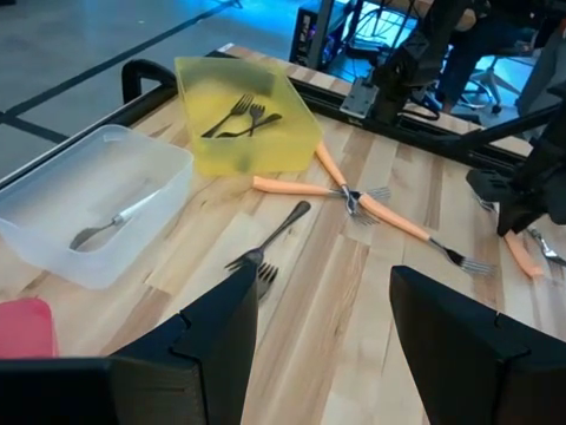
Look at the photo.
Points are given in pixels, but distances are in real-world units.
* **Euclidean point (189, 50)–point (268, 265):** 272 centimeters
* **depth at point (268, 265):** 44 centimeters
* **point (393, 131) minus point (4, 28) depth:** -182 centimeters
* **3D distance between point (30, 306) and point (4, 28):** 304 centimeters
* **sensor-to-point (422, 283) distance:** 9 centimeters
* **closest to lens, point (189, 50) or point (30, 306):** point (30, 306)
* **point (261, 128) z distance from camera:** 65 centimeters
